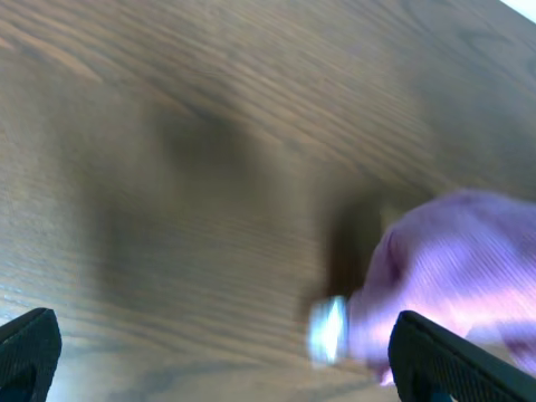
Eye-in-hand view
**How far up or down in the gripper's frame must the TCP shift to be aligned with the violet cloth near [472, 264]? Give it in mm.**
Shift 55 millimeters down.

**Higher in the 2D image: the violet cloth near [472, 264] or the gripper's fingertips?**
The violet cloth near [472, 264] is higher in the 2D image.

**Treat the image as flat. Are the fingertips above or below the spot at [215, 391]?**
In the image, the fingertips are above the spot at [215, 391].

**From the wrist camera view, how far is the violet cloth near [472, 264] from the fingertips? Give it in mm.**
Distance is 191 millimeters.

